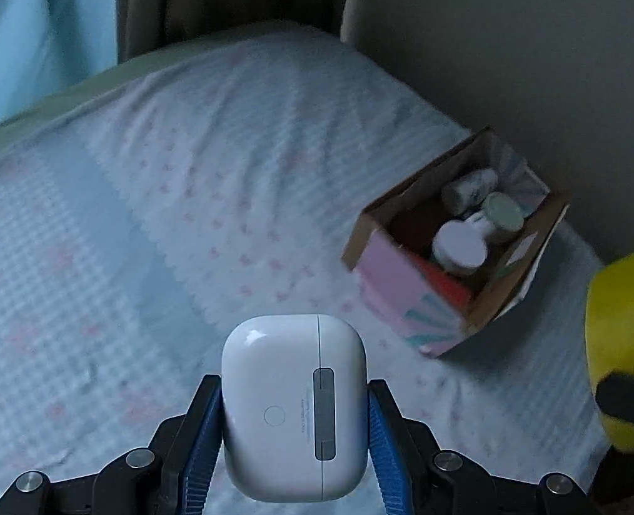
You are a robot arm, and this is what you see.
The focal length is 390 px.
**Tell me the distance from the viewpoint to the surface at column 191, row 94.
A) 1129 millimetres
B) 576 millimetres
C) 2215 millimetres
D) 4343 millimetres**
B)

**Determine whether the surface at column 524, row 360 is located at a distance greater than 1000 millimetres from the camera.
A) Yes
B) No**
B)

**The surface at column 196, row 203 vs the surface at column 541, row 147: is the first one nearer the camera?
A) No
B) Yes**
B)

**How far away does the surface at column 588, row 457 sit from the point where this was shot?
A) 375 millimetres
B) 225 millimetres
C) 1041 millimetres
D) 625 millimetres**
A)

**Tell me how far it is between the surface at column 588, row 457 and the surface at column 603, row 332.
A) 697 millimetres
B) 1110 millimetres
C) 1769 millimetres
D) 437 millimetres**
D)

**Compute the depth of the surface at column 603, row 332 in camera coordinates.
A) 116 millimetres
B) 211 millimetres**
A)

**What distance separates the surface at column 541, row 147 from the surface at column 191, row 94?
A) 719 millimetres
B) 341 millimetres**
A)

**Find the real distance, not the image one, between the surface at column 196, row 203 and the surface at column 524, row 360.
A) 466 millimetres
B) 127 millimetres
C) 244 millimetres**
A)

